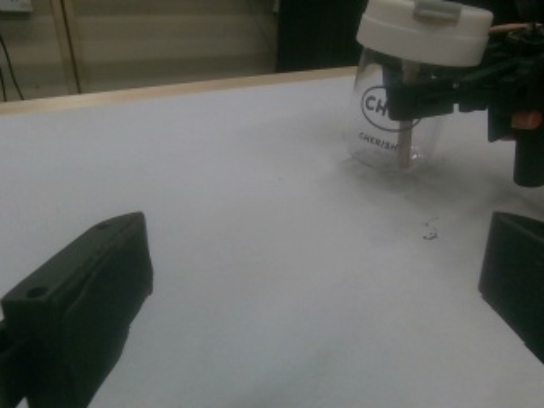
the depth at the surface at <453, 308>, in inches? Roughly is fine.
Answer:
~8 inches
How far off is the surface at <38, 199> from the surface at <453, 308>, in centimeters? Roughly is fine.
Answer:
~25 centimeters
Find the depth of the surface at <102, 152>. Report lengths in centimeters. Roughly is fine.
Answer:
~29 centimeters
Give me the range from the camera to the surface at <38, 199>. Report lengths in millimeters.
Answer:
~235 millimeters
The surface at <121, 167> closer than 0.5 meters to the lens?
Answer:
yes
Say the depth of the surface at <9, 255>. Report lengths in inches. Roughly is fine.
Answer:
~8 inches
